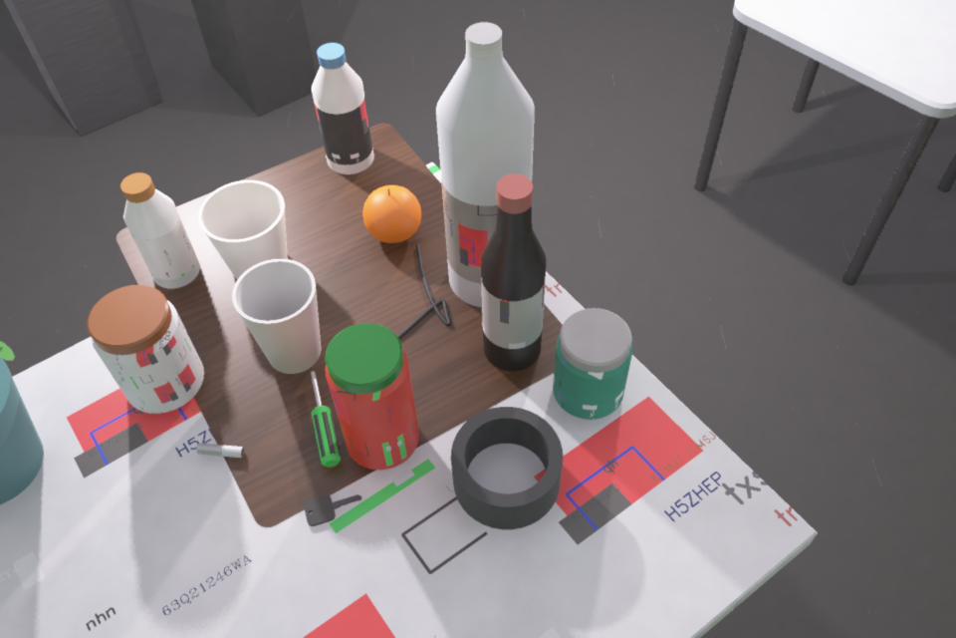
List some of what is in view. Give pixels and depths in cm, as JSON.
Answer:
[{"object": "jar", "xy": [372, 395], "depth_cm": 71.2}]

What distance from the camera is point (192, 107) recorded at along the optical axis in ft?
7.042

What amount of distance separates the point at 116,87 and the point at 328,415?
1557 millimetres

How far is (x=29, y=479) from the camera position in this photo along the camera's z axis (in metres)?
0.811

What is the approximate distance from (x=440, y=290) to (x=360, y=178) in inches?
8.06

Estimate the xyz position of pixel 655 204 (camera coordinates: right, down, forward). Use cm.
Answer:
(39.3, -25.2, 190.7)

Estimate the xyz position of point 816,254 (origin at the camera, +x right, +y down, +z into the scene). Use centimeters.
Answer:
(71.0, -13.5, 180.9)

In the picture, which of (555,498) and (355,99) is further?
(355,99)

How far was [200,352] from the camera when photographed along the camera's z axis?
2.963 feet

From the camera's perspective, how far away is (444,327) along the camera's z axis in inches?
36.05

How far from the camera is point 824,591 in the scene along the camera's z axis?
4.531 feet

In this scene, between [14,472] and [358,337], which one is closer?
[358,337]

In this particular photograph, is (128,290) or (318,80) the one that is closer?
(128,290)

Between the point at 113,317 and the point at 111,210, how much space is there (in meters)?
1.270

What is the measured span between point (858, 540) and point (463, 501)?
942mm

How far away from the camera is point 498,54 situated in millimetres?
714

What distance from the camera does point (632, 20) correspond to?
7.624 ft

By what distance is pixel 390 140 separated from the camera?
1.097 metres
